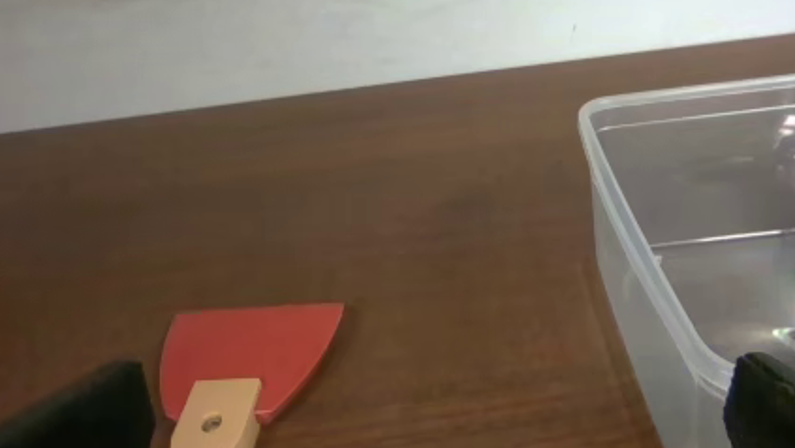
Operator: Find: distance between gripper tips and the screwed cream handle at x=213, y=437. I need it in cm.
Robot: 21.6 cm
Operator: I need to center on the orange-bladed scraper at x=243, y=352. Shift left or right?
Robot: Left
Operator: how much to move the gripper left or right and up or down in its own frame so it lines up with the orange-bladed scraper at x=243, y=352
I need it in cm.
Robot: 10.4 cm left and 15.0 cm down
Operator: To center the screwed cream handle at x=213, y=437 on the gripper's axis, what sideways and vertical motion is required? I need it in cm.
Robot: 10.1 cm left and 15.0 cm down
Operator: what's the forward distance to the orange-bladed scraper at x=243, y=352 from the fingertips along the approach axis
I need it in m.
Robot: 0.171 m
